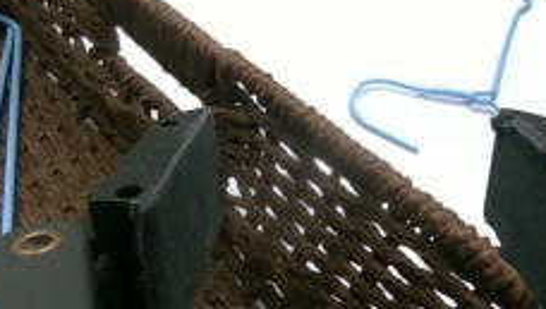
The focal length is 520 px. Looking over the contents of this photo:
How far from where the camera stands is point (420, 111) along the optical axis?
0.34m

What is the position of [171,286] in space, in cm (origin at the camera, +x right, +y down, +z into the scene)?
(-1.6, 2.2, 8.5)

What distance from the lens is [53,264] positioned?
72 millimetres

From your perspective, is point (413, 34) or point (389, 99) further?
point (413, 34)

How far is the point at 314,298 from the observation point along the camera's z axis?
0.648 ft

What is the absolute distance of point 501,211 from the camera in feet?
0.35

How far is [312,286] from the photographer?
0.638 ft

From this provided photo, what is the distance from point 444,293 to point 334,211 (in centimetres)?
4.4

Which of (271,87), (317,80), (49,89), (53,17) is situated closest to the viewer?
(271,87)

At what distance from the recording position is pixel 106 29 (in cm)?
25.3

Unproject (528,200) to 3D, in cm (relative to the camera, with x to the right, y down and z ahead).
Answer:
(4.9, 0.9, 9.6)

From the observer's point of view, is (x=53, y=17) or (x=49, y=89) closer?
(x=53, y=17)

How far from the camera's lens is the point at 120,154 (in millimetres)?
297

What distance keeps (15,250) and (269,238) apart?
0.13m

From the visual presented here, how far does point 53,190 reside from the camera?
277 mm

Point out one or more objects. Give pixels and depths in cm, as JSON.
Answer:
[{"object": "basket wall", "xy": [314, 111], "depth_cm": 16.5}]

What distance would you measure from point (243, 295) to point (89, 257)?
0.17m

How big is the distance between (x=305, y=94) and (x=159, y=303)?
0.888 feet
